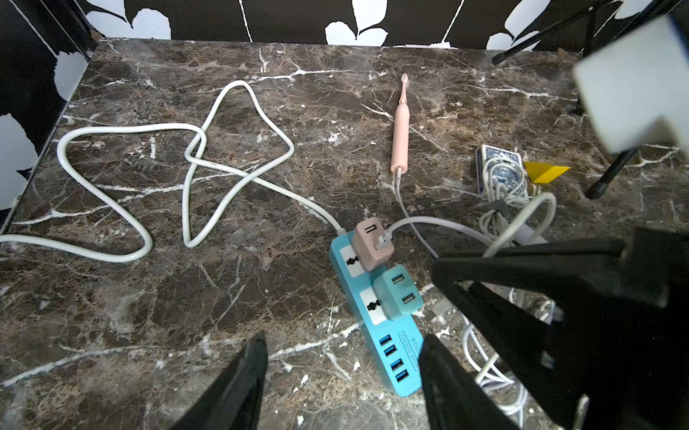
The electric toothbrush near (399, 137): lateral and vertical shift needed to align the TCP?
(1) right: 3.8 in, up: 0.3 in (2) left: 3.8 in, up: 0.3 in
=> 1
After going 8 in forward, am I still short of the pink USB adapter near (372, 243)?
(1) Yes (2) No
=> 2
Compute the distance between the fingertips and the teal power strip near (375, 335).
(1) 6.5 in (2) 10.9 in (3) 18.3 in
=> 1
Quick one: lateral offset from the jaws to the pink USB adapter near (372, 243)?
(1) right: 1.3 in (2) left: 1.3 in
=> 1
